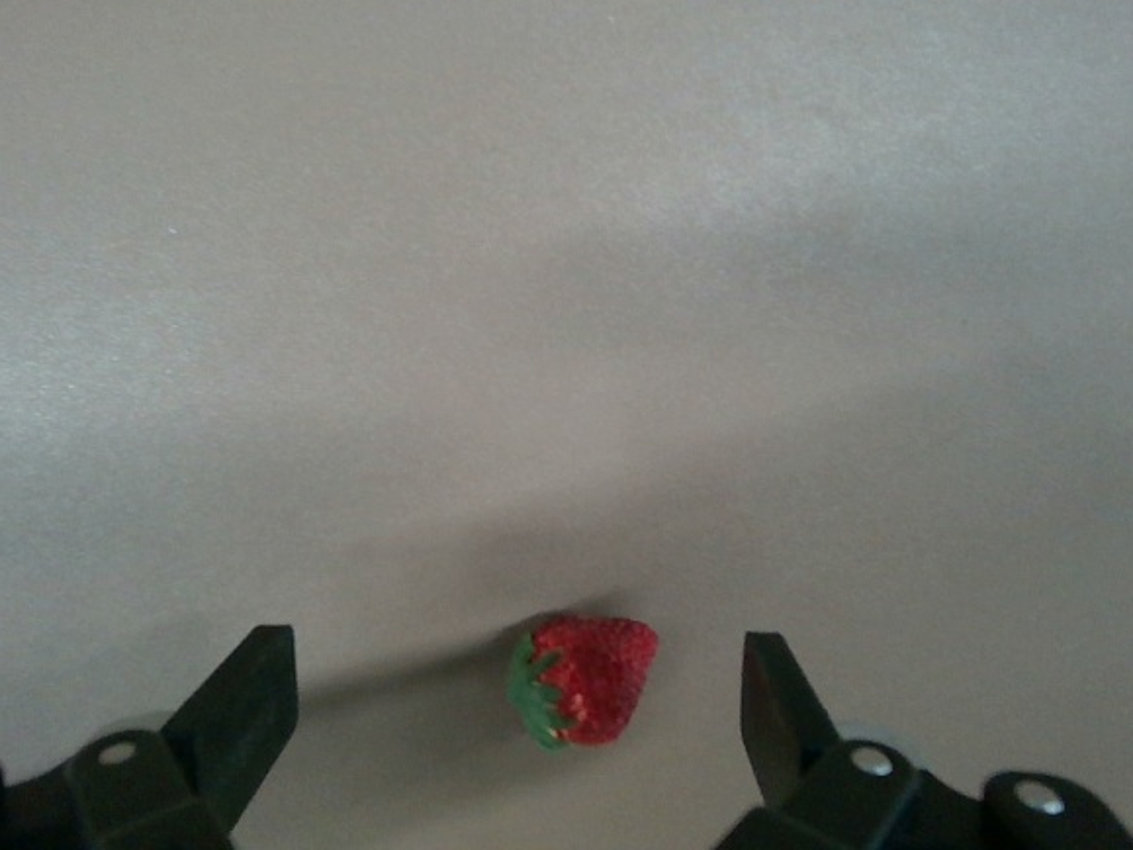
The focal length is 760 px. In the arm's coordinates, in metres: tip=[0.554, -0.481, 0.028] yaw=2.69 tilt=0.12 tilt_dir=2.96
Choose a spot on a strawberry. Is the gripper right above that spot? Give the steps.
Strawberry: at (588, 680)
Spot straight below the gripper: (514, 624)
Offset right in the image ~ 0.016 m
Offset up in the image ~ -0.008 m
Image right, in the arm's axes = (cos(yaw), sin(yaw)) = (cos(2.69), sin(2.69)) = (-0.900, 0.436)
Image up, in the arm's axes = (-sin(yaw), cos(yaw)) = (-0.436, -0.900)
Move = offset right * image right + offset up * image up = 0.016 * (-0.900, 0.436) + (-0.008) * (-0.436, -0.900) = (-0.011, 0.014) m
Goal = tip + move = (0.554, -0.481) + (-0.011, 0.014) = (0.543, -0.467) m
Distance to move = sqrt((-0.011)**2 + 0.014**2) = 0.018 m
Lined up (within 0.02 m)? 0.018 < 0.02, so yes
